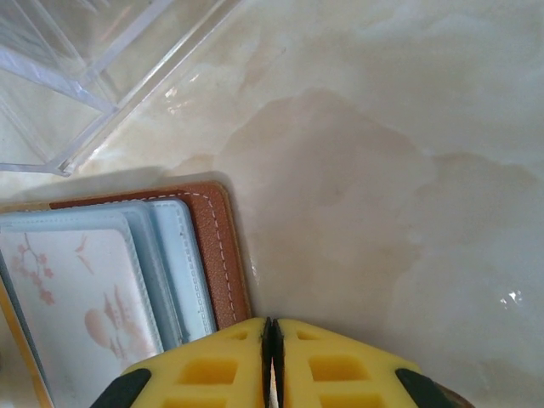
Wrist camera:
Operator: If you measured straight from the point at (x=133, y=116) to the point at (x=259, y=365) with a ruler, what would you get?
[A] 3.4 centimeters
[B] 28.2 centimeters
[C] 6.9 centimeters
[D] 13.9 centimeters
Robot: [C] 6.9 centimeters
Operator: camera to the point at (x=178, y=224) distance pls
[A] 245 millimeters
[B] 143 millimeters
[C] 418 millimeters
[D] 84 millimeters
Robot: [D] 84 millimeters
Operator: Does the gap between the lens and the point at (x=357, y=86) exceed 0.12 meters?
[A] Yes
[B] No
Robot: [B] No
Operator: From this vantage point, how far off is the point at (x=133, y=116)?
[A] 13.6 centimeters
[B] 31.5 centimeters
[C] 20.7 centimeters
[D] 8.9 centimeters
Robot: [D] 8.9 centimeters
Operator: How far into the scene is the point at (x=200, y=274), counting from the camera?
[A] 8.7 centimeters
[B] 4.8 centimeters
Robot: [A] 8.7 centimeters
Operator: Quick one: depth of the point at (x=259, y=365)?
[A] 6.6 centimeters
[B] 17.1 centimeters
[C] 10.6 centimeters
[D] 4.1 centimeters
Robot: [A] 6.6 centimeters
